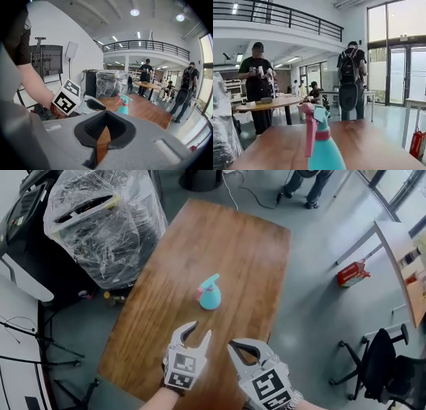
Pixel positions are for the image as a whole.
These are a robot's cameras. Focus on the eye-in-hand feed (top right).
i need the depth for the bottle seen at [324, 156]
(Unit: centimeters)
17.9 cm

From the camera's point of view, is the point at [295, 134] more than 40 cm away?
Yes

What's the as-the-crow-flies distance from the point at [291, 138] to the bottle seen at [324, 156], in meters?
0.375 m

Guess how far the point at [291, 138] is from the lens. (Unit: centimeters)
51.3 cm

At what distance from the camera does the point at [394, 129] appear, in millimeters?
1974 mm

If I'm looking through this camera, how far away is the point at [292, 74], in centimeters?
644.6 cm

